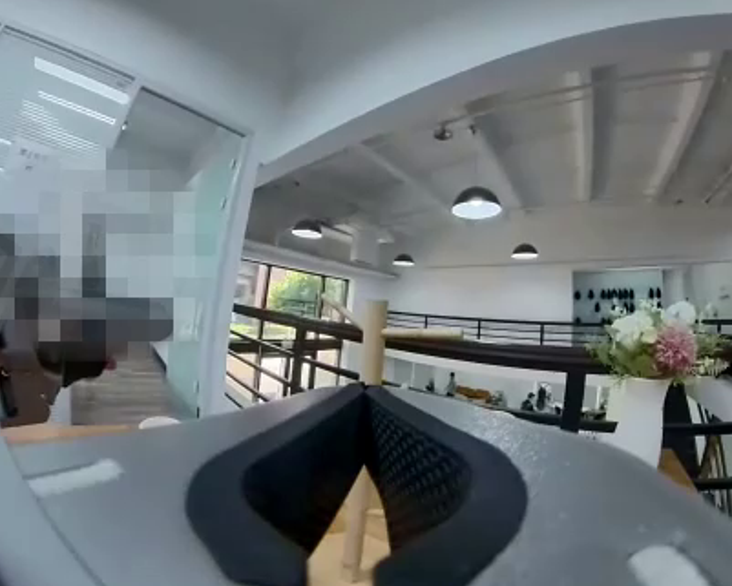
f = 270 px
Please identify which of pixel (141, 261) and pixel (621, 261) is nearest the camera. Pixel (141, 261)
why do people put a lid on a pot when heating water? The lid keeps heat and steam in, so the water boils sooner.
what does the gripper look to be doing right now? It seems to be reaching for or handling a wooden stand with pegs.
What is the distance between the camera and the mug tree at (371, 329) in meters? ~0.24 meters
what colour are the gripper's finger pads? The finger pads are black.
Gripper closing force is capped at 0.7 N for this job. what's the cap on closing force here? 0.7 N
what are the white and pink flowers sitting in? a white vase
